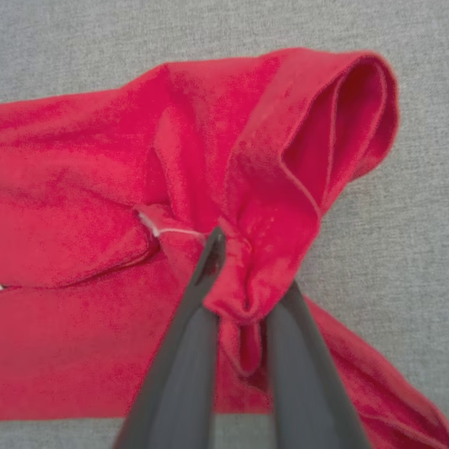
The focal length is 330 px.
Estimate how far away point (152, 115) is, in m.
0.147
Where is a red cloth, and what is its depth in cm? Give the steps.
Location: (21, 196)
Opposite edges: (91, 93), (102, 416)
Size in the image = √((102 − 91)² + (416 − 93)²) = 323 px
Physical size ≈ 14.1 cm
Depth = focal length × physical size / size in the image = 330 × 14.1 / 323 = 14.4 cm
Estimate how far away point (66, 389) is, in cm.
13.8
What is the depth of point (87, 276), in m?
0.142
